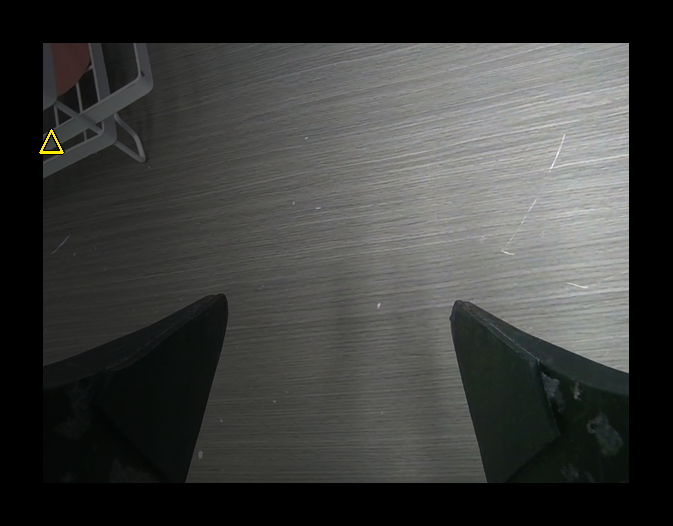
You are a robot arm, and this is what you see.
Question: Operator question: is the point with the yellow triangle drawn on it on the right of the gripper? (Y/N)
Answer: N

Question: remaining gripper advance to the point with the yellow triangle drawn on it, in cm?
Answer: The point with the yellow triangle drawn on it: 19.0 cm.

